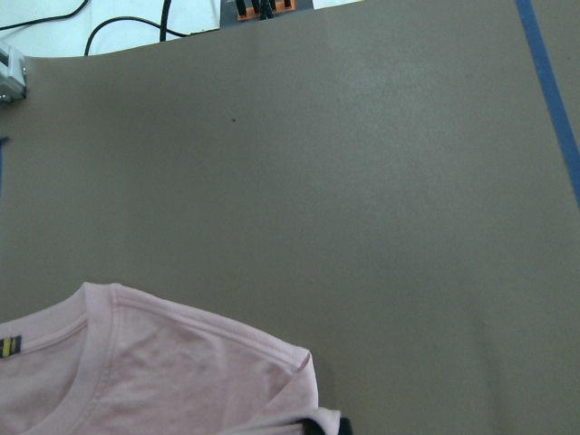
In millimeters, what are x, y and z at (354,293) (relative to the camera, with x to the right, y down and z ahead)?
(40, 48, 263)

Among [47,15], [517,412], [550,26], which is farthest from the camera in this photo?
[47,15]

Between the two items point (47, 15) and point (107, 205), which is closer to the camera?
point (107, 205)

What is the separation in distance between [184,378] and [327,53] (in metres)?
0.245

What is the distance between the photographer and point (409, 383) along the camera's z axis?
0.804 ft

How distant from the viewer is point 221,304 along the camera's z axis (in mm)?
271

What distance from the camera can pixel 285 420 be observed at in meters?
0.237

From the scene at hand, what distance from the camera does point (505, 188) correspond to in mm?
268

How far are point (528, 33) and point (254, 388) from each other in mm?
302

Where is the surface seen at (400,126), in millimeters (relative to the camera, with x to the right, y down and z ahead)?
(75, -62, 287)

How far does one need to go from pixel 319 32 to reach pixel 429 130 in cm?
11.2

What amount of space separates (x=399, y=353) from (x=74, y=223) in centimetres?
23.7

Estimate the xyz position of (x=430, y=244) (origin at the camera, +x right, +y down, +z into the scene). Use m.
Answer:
(0.088, 0.018, 0.265)

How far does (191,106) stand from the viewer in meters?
0.311

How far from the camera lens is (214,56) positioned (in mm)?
320

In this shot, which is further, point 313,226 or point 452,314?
point 313,226

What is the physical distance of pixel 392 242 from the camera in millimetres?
268

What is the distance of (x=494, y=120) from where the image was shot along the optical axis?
28.0cm

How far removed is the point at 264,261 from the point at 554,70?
0.772 feet

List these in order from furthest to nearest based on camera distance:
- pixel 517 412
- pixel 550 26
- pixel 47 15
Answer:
1. pixel 47 15
2. pixel 550 26
3. pixel 517 412

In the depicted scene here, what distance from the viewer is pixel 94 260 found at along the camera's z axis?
289 mm

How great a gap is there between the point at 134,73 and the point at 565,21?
0.317m

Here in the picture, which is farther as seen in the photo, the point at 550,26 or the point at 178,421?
the point at 550,26
